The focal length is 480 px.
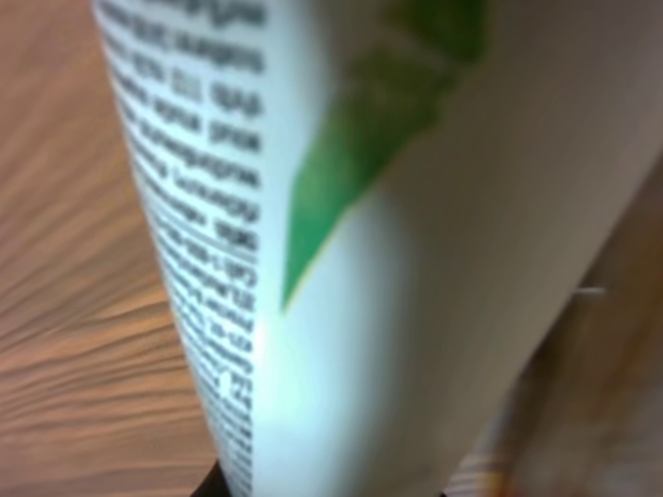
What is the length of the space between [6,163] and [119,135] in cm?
5.4

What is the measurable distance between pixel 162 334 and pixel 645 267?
0.496 feet

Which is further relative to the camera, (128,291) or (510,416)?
(128,291)

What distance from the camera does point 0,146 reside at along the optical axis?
0.163m

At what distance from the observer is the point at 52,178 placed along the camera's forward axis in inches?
6.35

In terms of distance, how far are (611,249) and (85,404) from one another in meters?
0.210

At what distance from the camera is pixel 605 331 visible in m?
0.121

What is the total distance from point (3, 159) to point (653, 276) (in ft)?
0.658

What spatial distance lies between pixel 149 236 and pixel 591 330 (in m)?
0.133

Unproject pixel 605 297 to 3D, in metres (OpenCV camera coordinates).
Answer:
(0.067, 0.012, 0.118)

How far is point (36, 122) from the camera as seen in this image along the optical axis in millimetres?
154

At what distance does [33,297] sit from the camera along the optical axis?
0.628 ft

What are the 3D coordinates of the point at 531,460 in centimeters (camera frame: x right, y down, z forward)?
(5.9, 6.3, 14.3)

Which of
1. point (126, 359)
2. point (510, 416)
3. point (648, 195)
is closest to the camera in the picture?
point (648, 195)

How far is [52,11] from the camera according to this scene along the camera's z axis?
0.135 meters

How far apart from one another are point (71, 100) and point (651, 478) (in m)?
0.199

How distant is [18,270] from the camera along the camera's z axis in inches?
7.40

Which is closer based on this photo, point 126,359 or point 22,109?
point 22,109

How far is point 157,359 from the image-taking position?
0.181 meters

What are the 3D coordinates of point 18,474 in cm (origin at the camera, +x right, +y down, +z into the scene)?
(-16.9, 12.2, 25.9)

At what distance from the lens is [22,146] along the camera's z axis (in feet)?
0.524

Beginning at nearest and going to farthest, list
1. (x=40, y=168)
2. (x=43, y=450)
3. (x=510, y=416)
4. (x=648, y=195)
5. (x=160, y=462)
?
(x=648, y=195) → (x=510, y=416) → (x=40, y=168) → (x=160, y=462) → (x=43, y=450)
